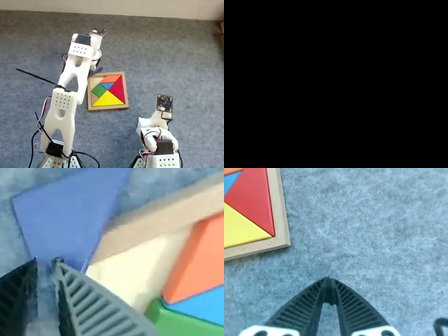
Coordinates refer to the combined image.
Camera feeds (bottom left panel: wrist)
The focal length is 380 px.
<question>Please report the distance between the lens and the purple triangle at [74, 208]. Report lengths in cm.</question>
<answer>12.7</answer>
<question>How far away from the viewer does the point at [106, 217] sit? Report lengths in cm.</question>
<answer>13.0</answer>
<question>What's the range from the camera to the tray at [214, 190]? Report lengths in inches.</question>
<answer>5.1</answer>
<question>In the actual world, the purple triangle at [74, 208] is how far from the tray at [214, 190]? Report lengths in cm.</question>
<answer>4.6</answer>
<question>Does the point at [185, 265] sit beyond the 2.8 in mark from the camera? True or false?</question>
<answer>true</answer>
